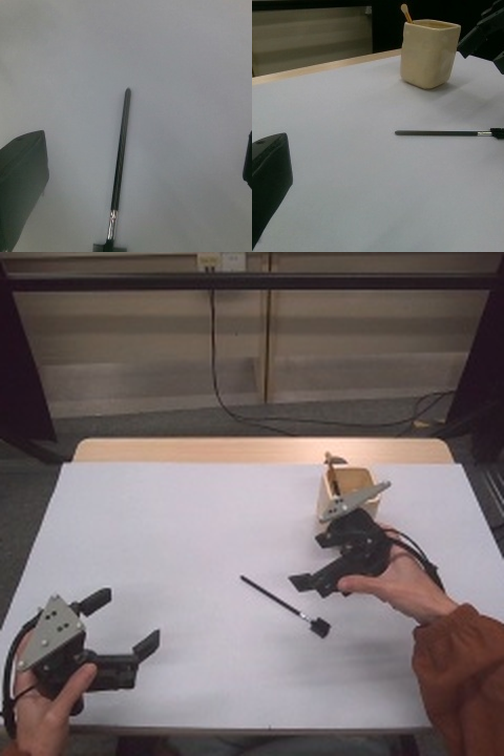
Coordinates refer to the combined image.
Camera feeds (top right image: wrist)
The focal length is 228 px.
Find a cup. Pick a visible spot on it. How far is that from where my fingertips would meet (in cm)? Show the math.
Where the fingertips would meet: pixel (397, 139), depth ≈ 11.2 cm
Cup: pixel (428, 51), depth ≈ 38.9 cm
Ahead = object depth - fingertip depth = 38.9 - 11.2 = 27.7 cm
Right of the fingertips ≈ 8.1 cm
Down from the fingertips ≈ -13.4 cm
Total distance = sqrt(ahead^2 + right^2 + down^2) = sqrt(27.7^2 + 8.1^2 + (-13.4)^2) = 31.8 cm
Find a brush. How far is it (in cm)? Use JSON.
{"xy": [446, 133], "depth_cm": 30.9}
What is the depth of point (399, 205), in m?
0.212
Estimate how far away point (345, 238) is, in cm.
18.3
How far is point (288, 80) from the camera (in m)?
0.441
